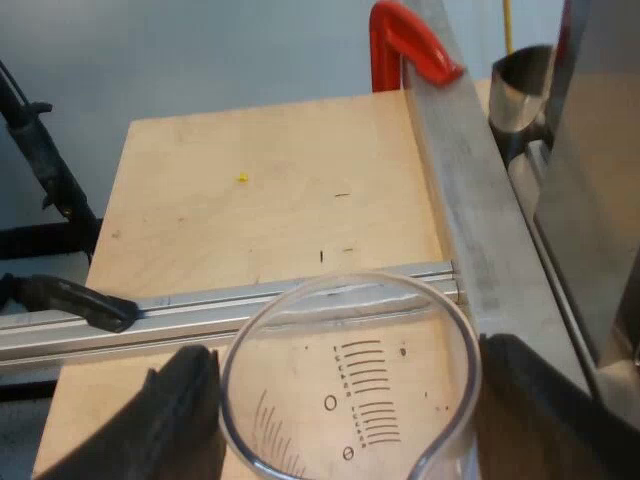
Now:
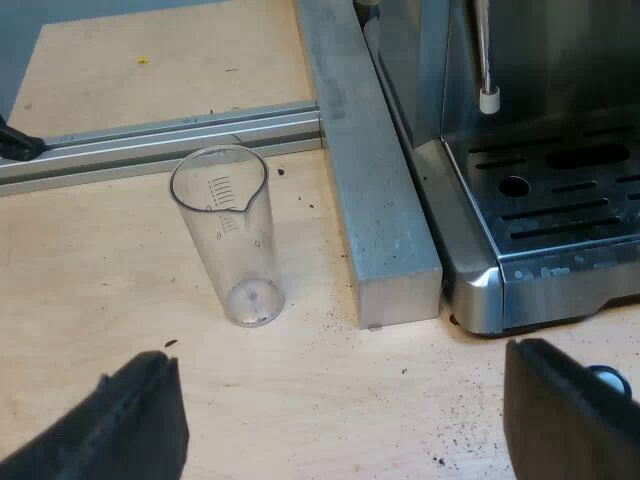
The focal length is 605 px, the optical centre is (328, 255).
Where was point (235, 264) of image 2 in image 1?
out of view
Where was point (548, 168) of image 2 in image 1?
out of view
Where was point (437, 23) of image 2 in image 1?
out of view
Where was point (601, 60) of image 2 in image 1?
out of view
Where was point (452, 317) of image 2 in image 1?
out of view
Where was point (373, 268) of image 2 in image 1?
out of view
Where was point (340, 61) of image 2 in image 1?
[484, 217]
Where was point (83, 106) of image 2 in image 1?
[177, 238]
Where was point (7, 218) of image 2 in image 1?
[95, 395]
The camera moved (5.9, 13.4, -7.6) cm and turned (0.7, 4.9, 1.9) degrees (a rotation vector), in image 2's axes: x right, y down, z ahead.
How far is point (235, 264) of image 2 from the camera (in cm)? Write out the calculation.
Match in image 1: out of view, so can't triangulate
Depth by eye ≈ 34.8 cm
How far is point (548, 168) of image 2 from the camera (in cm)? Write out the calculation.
Match in image 1: out of view, so can't triangulate
Depth by eye ≈ 39.1 cm
